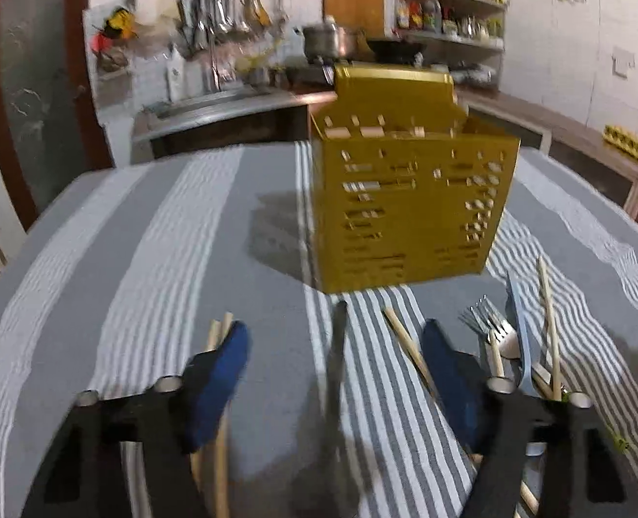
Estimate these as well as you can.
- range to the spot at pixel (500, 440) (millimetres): 49
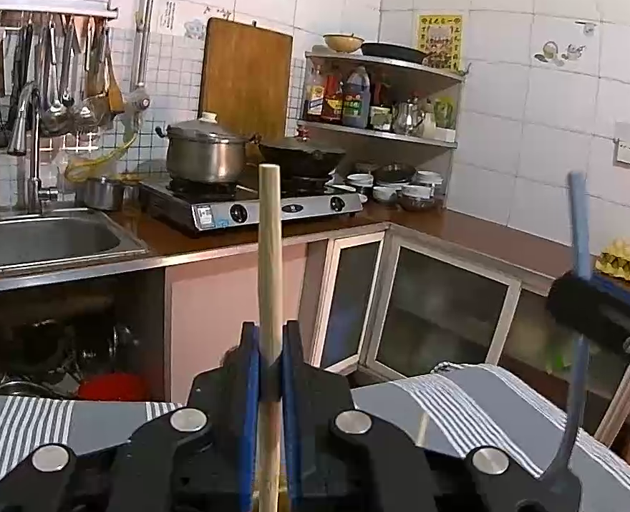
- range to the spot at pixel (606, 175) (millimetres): 1521
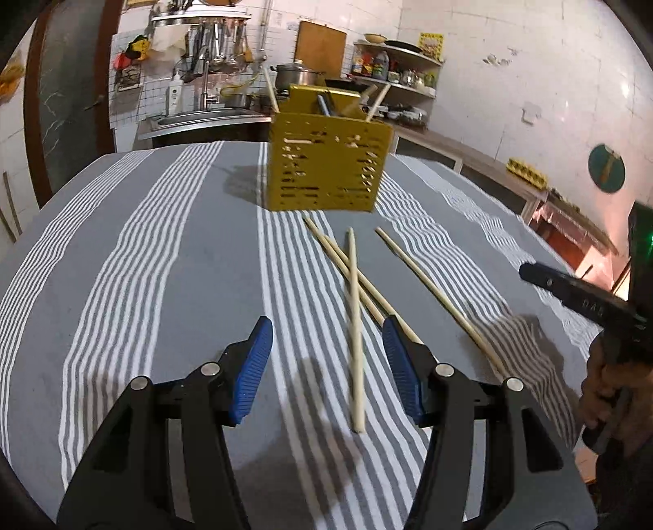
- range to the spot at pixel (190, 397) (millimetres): 59
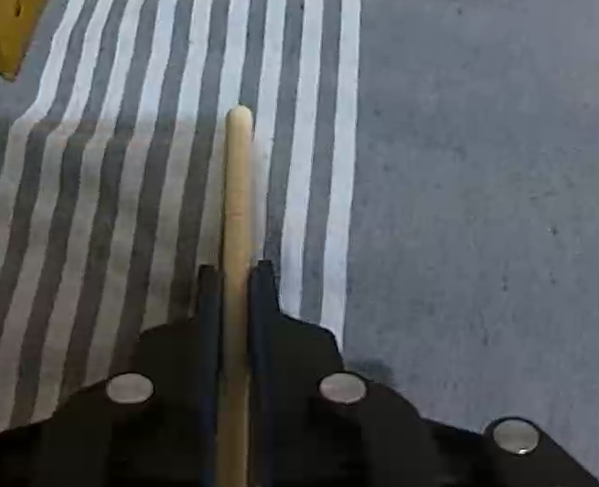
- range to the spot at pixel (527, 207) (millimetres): 132
